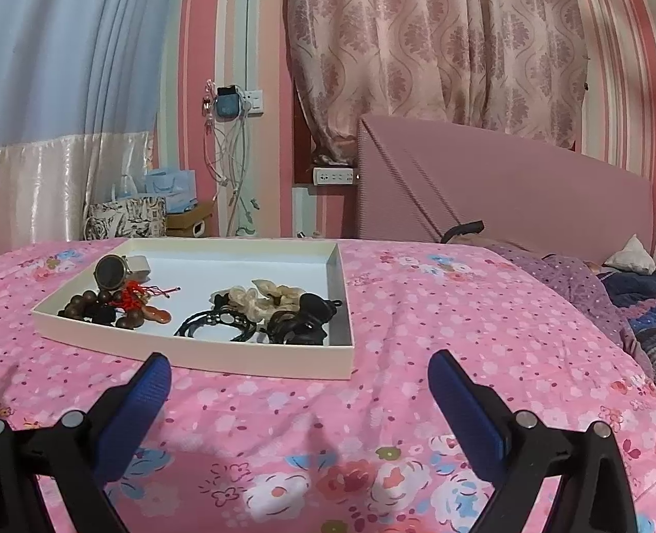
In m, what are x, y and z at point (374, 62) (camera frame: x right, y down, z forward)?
(0.181, -0.722, 0.958)

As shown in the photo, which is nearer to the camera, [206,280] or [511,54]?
[206,280]

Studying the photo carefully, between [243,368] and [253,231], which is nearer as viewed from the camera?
[243,368]

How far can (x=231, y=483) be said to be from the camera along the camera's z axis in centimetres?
14.6

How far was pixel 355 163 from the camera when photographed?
1.125 metres

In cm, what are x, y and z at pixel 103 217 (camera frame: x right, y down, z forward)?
(-61.9, -13.5, 71.1)

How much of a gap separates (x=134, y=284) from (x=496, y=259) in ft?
1.830

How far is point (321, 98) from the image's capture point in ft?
3.257

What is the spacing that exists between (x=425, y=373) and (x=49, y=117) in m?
0.877

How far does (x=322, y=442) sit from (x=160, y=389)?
0.441 feet

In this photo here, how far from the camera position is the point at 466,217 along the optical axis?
1.095 meters

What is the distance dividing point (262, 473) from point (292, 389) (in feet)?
0.261

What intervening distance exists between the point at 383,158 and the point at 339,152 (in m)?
0.183

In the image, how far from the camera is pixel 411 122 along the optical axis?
1033 mm

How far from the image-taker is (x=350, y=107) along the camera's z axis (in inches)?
41.82

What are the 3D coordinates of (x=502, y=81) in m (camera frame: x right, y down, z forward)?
(0.733, -0.738, 0.991)

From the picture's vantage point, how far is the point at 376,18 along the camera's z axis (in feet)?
2.936

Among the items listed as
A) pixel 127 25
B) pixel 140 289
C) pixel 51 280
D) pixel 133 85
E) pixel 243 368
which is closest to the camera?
pixel 243 368

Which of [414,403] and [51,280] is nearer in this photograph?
[414,403]

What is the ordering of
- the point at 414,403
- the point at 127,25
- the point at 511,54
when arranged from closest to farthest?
the point at 414,403
the point at 127,25
the point at 511,54

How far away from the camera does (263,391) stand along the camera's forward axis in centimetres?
22.4

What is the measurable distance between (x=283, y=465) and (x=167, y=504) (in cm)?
7.5

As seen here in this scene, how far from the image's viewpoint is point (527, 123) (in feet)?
3.583
